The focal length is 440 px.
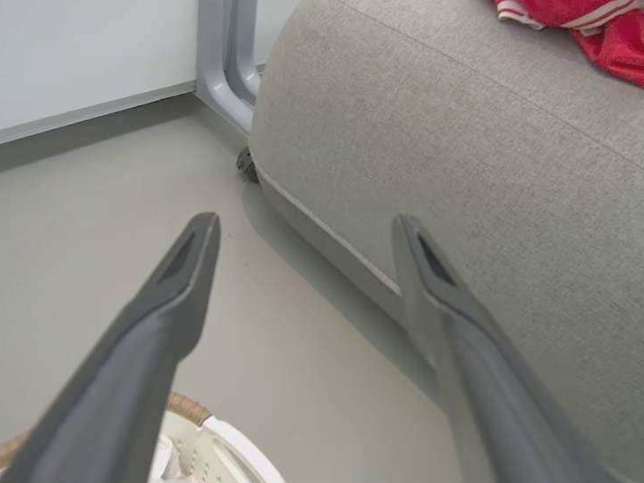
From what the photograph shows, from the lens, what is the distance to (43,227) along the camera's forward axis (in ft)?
1.696

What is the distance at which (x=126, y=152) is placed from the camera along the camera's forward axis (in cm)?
63.7

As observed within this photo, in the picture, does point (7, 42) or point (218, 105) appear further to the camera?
point (218, 105)

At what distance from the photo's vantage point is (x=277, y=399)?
46.0cm

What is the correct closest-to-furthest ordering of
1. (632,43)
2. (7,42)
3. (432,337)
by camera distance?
(432,337), (632,43), (7,42)

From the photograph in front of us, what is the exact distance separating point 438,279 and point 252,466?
233 mm

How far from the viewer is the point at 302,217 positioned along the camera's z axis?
502 millimetres

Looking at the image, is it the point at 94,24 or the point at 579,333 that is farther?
the point at 94,24

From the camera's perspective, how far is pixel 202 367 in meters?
0.459

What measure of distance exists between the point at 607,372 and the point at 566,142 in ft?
0.570

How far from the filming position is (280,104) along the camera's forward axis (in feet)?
1.457

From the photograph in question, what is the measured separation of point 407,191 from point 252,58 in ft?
1.561

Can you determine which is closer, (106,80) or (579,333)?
(579,333)

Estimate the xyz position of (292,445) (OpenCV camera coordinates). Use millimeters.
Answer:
(-28, 197, 435)

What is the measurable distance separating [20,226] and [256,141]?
1.030 ft

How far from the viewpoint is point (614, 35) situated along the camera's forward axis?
31.6 cm

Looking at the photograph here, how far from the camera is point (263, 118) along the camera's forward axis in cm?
47.9

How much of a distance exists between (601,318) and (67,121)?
2.085 feet

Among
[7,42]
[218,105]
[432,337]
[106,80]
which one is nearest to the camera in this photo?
[432,337]

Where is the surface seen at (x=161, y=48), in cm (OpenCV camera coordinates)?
(-23.3, -28.2, 59.4)

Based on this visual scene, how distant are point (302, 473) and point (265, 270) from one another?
0.236m

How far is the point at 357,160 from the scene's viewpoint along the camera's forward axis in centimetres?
40.0

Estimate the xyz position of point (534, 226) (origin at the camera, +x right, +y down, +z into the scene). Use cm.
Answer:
(15.6, -1.2, 32.6)
